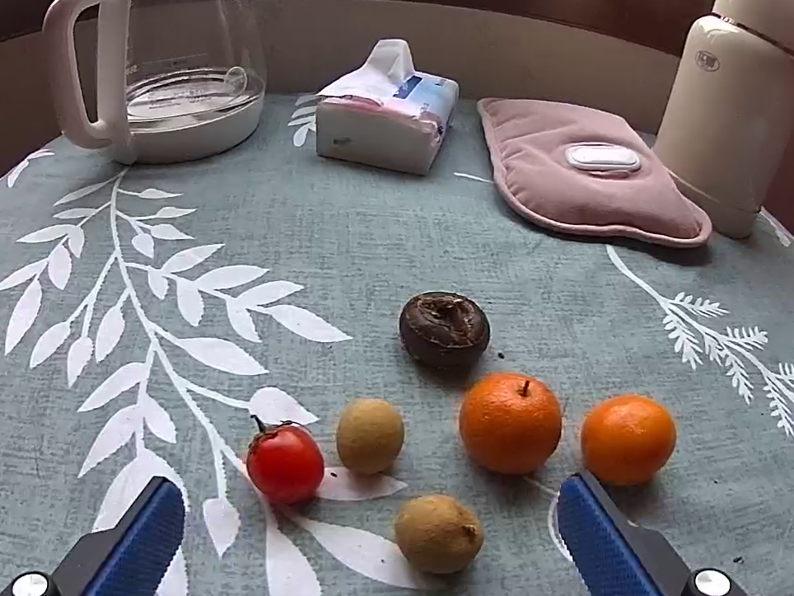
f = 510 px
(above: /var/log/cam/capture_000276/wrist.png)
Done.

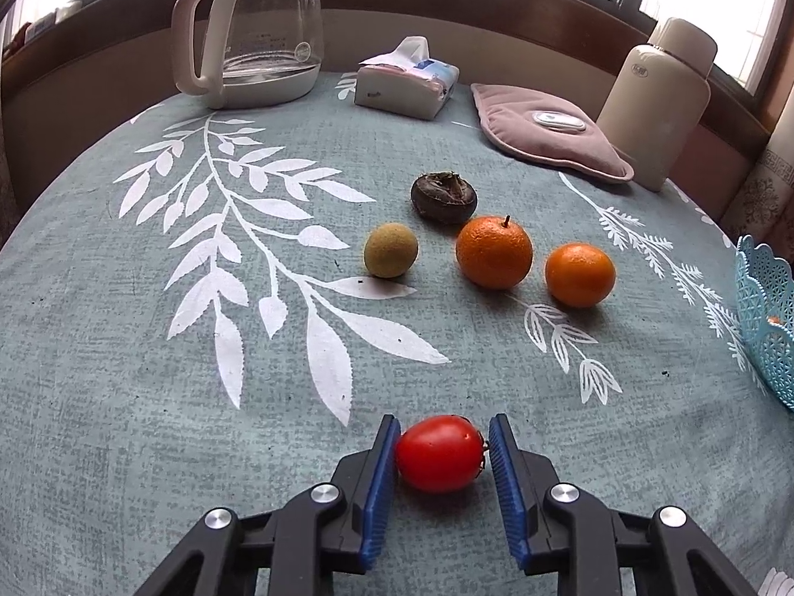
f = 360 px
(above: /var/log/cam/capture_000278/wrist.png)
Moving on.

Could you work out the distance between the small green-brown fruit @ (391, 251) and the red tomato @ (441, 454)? Around 3.9 inches.
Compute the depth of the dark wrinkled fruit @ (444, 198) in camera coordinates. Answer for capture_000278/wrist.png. The depth is 8.1 inches.
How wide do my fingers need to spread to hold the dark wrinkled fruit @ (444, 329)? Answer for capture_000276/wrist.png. About 1.6 inches.
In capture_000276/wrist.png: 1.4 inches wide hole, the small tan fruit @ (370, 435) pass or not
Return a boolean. true
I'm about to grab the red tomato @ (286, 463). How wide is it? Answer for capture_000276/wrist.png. roughly 1.1 inches
